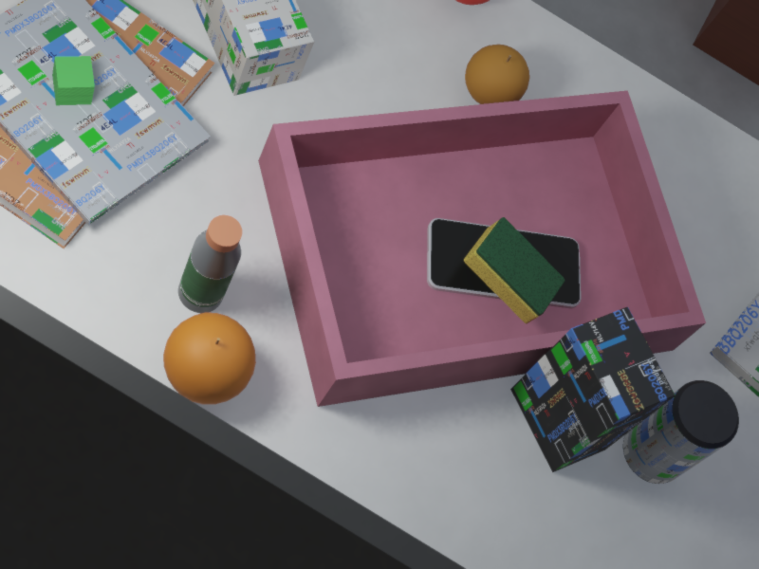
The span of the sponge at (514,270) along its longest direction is nine centimetres.
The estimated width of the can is six centimetres.
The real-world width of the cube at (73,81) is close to four centimetres.
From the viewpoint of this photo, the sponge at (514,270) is one hundred forty-nine centimetres away.
